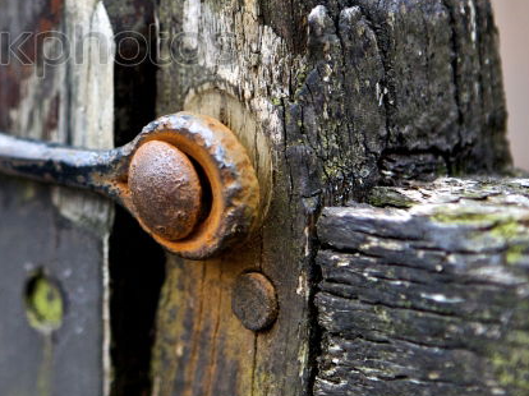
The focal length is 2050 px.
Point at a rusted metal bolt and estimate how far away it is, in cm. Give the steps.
Location: (165, 189)
Edge pixels: (148, 141), (182, 238)
Apparent size = sqrt((182 - 148)^2 + (238 - 141)^2) = 103 px
True size ≈ 2.5 cm
Distance from the camera = focal length * true size / apparent size = 2050 * 2.5 / 103 = 49.8 cm
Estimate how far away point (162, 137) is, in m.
0.50
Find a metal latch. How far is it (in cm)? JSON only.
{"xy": [134, 176], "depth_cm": 50.1}
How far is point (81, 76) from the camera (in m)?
0.53
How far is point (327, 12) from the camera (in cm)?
48.7
